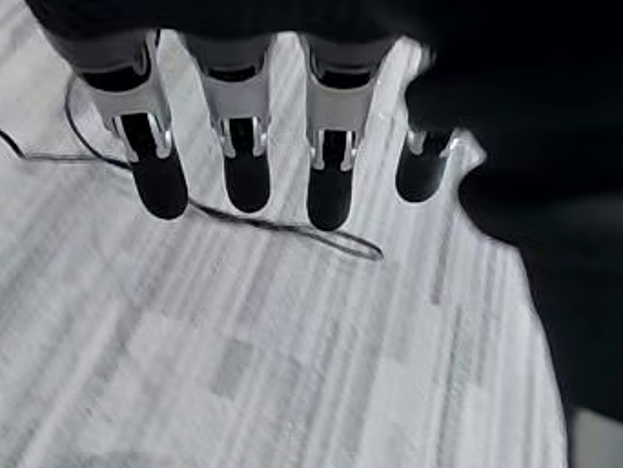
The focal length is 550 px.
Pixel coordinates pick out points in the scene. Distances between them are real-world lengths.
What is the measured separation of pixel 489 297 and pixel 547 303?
0.741 m

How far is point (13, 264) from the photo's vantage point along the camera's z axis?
59.7 cm

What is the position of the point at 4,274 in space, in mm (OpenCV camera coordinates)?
(-341, 43, 587)

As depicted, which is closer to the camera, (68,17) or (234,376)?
(68,17)

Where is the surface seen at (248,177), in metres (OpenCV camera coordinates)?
(-0.021, -0.018, 0.188)

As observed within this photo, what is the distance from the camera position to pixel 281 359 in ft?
2.023

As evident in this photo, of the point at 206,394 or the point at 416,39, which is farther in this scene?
the point at 206,394

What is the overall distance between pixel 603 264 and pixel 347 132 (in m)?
0.120

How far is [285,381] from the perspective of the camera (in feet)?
1.969

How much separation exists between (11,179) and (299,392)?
436 millimetres

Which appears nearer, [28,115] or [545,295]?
[545,295]

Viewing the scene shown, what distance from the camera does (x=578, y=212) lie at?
64 millimetres

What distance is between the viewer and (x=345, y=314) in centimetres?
69.0

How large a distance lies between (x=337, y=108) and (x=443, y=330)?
1.953 feet

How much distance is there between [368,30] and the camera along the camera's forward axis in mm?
91

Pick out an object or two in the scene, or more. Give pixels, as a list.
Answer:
- floor (31, 416)

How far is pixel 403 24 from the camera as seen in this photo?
0.071 m

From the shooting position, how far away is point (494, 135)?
0.069 m
